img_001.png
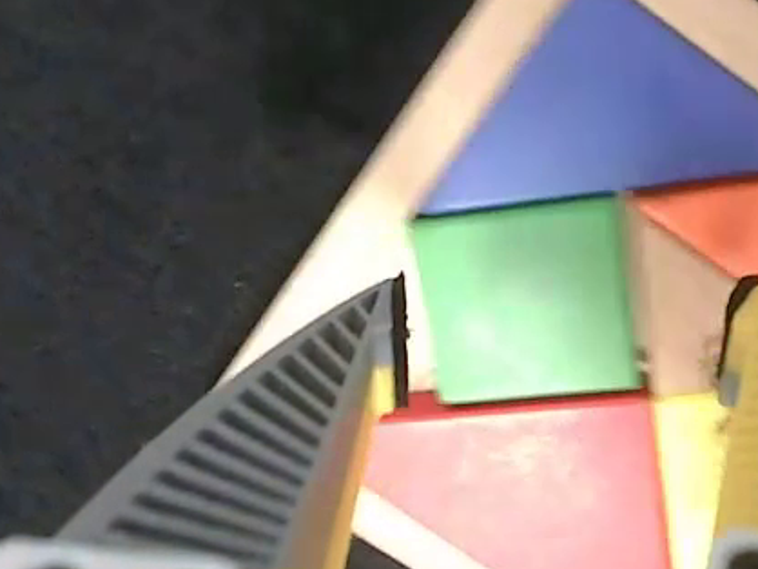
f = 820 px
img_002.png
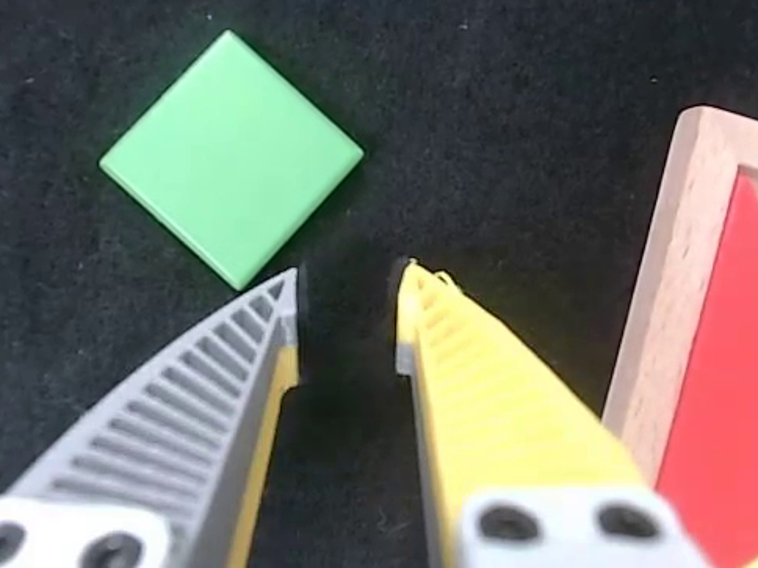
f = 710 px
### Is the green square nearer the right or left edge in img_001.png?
right

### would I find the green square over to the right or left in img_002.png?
left

